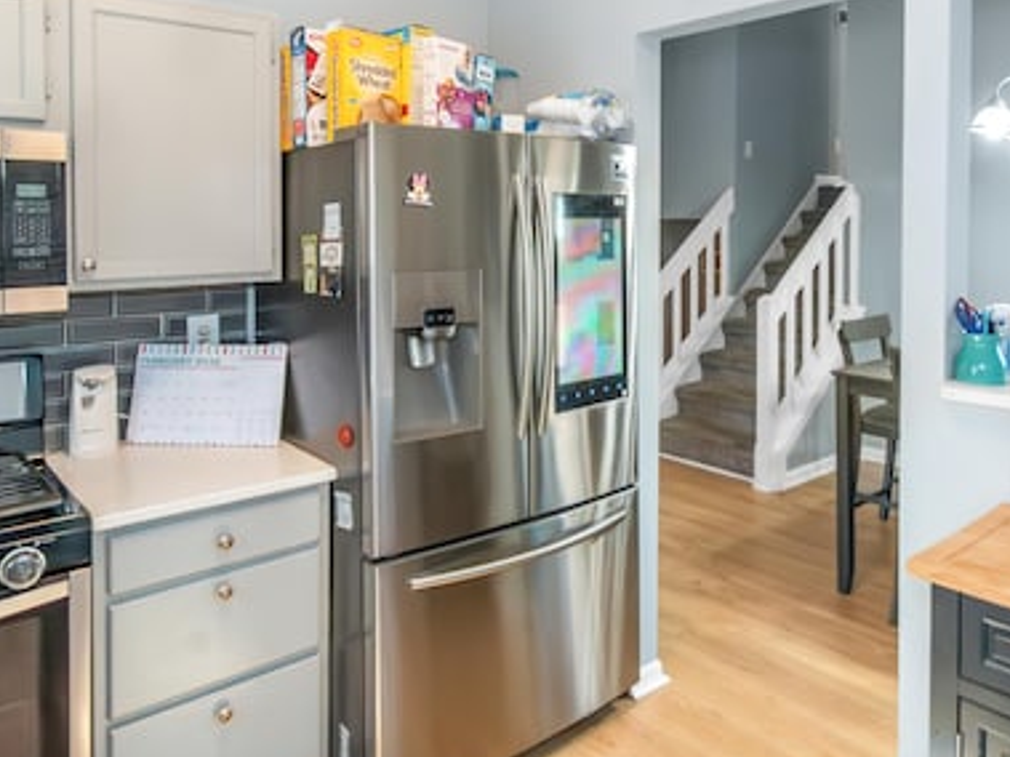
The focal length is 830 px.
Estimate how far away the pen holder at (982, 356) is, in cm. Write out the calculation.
Opposite edges: (953, 361), (1006, 361)
Real size ≈ 12.2 cm
Size in pixels = 1006 - 953 = 53 px
Distance = focal length · real size / size in pixels = 830 · 12.2 / 53 = 191.1 cm
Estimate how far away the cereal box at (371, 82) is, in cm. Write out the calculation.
Opposite edges: (332, 28), (332, 138)
Real size ≈ 30.0 cm
Size in pixels = 138 - 28 = 110 px
Distance = focal length · real size / size in pixels = 830 · 30.0 / 110 = 226.4 cm
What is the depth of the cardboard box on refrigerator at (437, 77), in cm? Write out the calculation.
Opposite edges: (403, 77), (496, 77)
Real size ≈ 26.6 cm
Size in pixels = 496 - 403 = 93 px
Distance = focal length · real size / size in pixels = 830 · 26.6 / 93 = 237.4 cm
